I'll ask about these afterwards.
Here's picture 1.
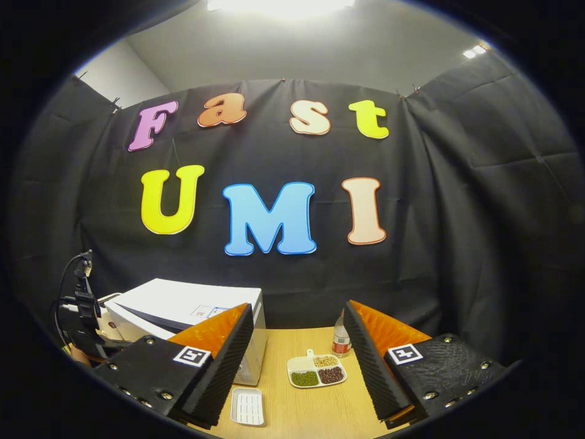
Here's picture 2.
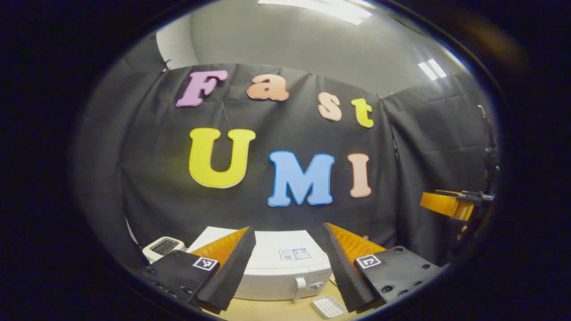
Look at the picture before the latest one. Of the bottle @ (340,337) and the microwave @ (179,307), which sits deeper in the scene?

the bottle

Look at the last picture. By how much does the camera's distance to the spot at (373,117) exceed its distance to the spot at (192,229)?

43.8cm

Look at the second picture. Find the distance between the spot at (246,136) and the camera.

69.6cm

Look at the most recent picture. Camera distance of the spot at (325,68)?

84.0cm

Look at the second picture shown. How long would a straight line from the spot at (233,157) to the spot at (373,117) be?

109.8cm

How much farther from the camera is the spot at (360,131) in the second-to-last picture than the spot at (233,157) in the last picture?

11.0cm

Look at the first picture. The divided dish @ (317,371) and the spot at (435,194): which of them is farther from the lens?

the spot at (435,194)

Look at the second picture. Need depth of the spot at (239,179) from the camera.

65.1cm

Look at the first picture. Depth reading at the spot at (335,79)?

84.8cm

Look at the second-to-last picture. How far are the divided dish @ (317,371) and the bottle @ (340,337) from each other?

13.4cm

